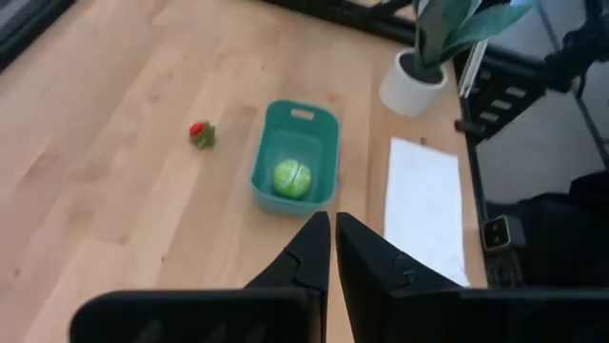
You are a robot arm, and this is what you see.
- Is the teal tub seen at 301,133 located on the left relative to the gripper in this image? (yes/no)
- yes
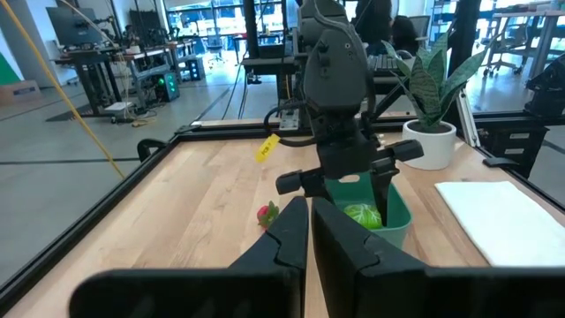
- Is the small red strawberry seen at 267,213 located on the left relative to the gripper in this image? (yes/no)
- yes
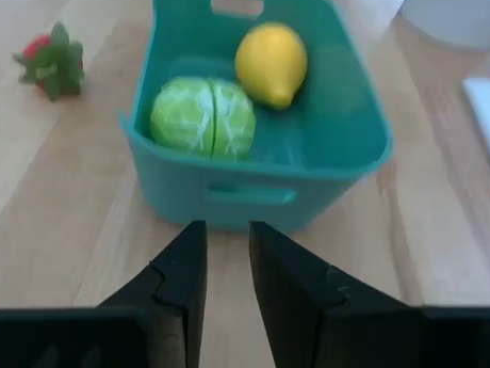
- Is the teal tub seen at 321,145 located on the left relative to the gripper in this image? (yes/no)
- no
